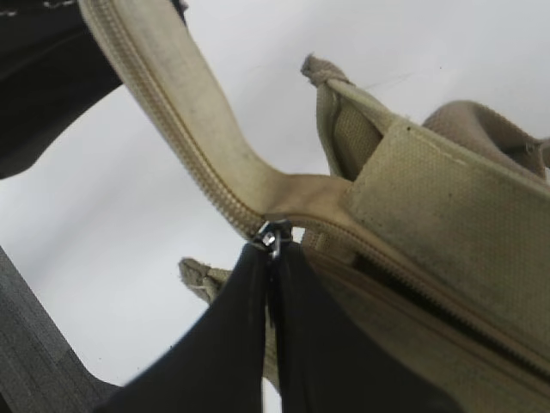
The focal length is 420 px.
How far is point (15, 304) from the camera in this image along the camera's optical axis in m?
1.240

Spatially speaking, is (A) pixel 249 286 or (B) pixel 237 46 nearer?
(A) pixel 249 286

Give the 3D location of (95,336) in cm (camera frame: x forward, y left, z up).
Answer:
(37.8, 16.1, -13.0)

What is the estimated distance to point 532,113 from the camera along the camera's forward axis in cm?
28.4

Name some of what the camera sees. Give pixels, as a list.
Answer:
- zipper [171,129]

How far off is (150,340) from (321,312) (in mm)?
315

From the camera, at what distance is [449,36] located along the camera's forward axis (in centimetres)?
31.1

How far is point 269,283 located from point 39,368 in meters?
1.348

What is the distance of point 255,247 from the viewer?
11.6cm

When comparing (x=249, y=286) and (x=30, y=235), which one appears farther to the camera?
(x=30, y=235)

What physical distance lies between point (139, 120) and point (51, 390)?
1.089 metres

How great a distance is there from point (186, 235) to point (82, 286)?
0.381ft

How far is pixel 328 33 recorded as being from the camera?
13.58 inches

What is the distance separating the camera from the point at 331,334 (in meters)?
0.076

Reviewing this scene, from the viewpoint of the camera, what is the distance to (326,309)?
8.5 cm

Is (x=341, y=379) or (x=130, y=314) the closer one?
(x=341, y=379)

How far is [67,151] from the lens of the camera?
16.65 inches

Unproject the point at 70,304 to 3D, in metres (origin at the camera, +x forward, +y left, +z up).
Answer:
(0.393, 0.191, -0.105)
